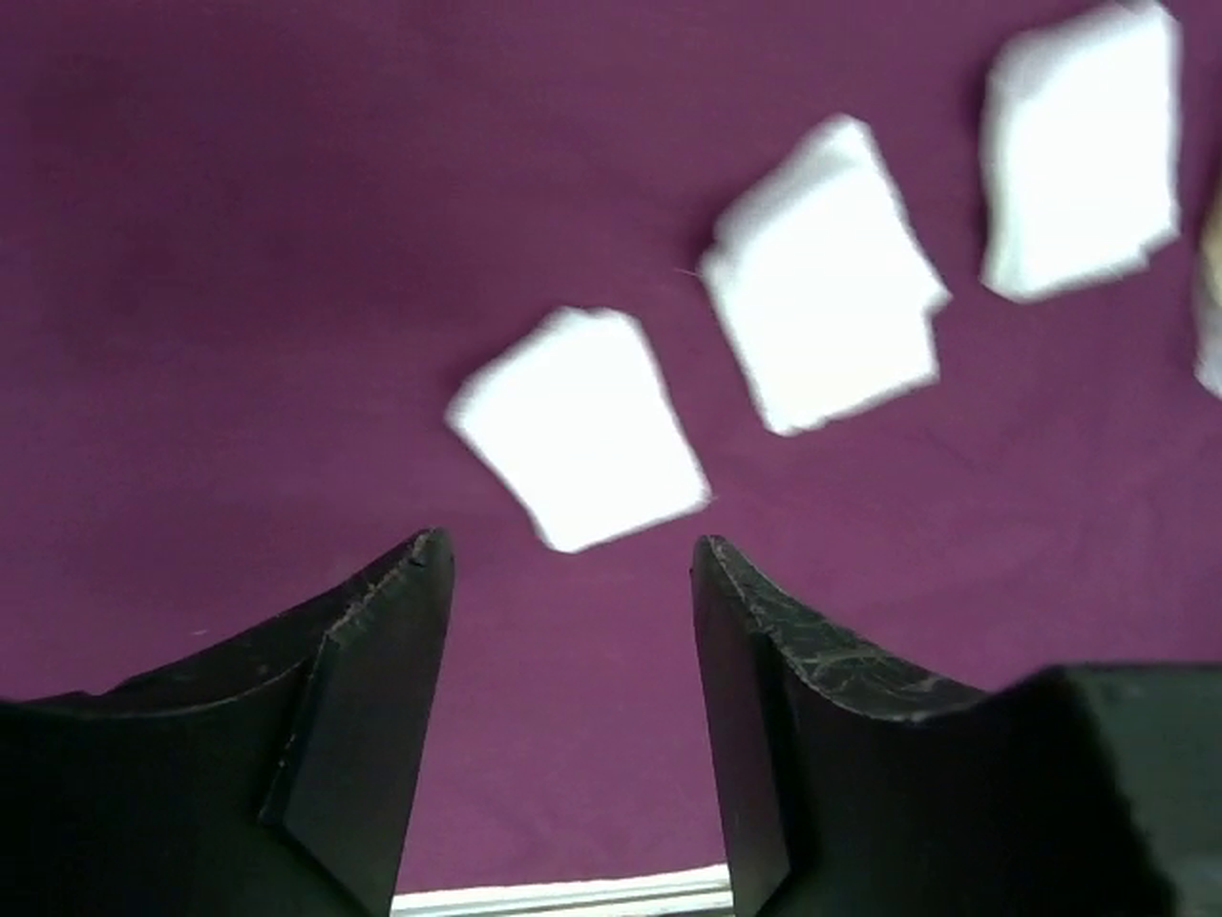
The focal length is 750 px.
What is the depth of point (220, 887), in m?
0.066
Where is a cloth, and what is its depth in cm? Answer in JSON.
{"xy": [1079, 153], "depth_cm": 20.7}
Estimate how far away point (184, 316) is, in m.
0.188
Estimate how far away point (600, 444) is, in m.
0.220
